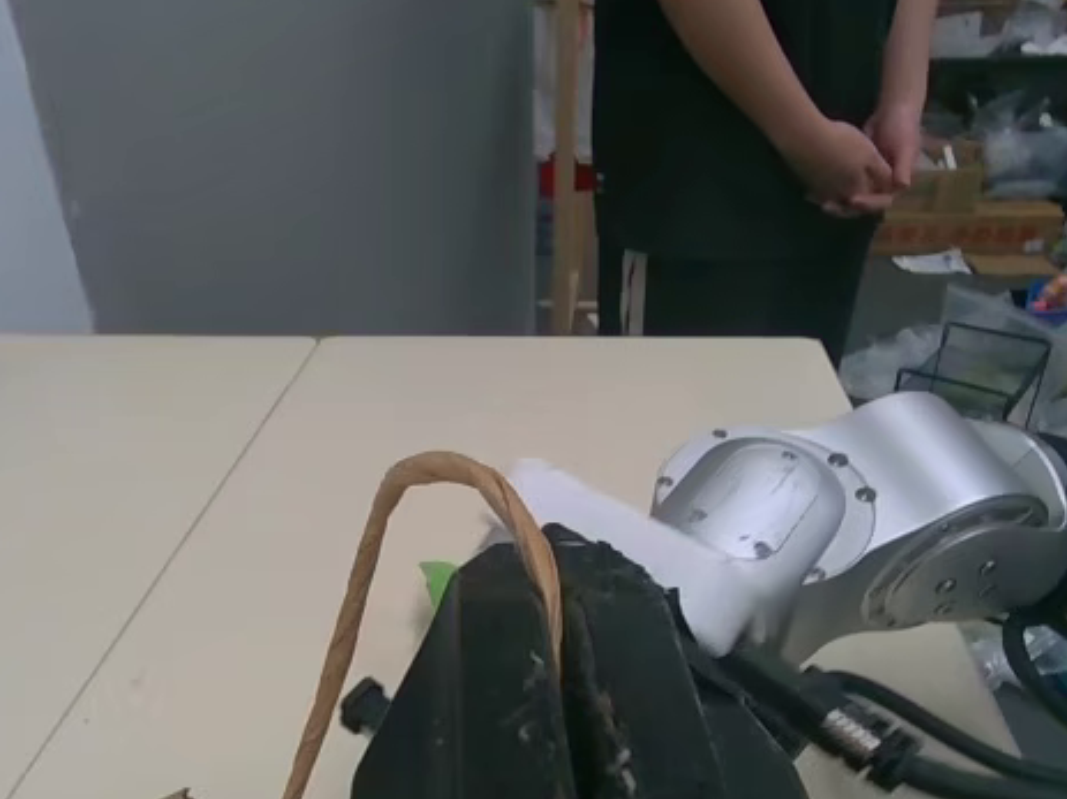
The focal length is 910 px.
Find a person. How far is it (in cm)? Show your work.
Pixel: (745, 130)
Opposite edges: (594, 144), (919, 152)
Apparent span = √((919 − 594)² + (152 − 144)²) = 325 px
Actual span ≈ 32.4 cm
Depth = focal length × actual span ÷ apparent span = 910 × 32.4 ÷ 325 = 90.7 cm
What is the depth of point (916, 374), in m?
1.562
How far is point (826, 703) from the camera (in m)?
0.196
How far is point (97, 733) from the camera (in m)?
0.373
